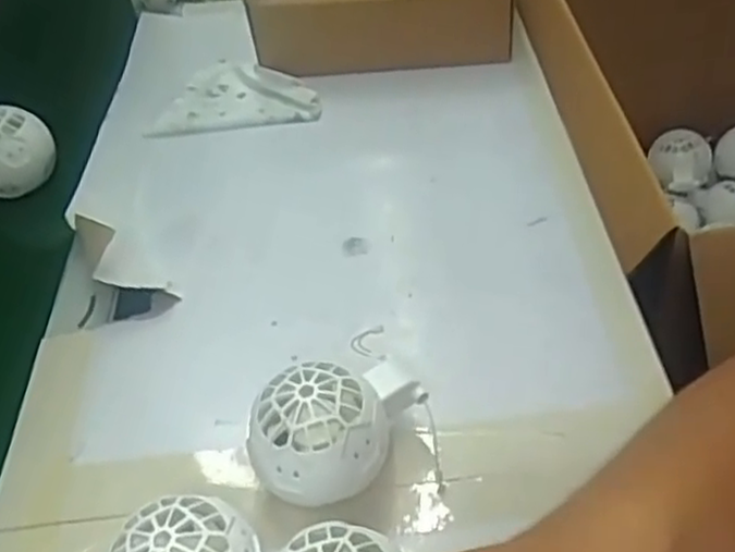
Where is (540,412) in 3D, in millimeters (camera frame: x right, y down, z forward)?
(86, 67, 397)

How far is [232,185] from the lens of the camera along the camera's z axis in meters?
0.529

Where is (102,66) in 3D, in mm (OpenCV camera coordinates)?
(-251, -199, 753)

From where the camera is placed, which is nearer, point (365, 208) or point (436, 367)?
point (436, 367)

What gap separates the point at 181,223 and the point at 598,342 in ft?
0.858

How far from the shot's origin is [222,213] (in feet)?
1.672

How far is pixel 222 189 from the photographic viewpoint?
0.525 metres

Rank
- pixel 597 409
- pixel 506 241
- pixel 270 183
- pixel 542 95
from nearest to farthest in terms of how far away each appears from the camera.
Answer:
pixel 597 409, pixel 506 241, pixel 270 183, pixel 542 95

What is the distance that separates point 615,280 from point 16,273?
527mm

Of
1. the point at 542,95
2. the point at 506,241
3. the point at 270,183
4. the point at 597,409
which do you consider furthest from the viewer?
the point at 542,95

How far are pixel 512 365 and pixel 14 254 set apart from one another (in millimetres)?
490

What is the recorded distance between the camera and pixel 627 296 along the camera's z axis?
1.453 feet

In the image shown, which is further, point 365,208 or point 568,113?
point 568,113

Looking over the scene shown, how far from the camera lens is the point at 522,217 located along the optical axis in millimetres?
486

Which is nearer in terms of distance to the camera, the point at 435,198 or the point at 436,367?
the point at 436,367

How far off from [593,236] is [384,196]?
0.439 feet

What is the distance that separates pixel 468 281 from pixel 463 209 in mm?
56

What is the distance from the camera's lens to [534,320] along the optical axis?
1.445ft

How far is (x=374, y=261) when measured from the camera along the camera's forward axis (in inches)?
18.87

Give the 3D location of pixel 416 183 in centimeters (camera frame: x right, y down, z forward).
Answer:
(3.3, -6.2, 52.7)

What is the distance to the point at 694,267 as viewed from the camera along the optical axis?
1.408 ft

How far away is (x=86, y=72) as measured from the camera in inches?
30.27

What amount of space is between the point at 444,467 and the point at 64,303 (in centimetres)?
26.2
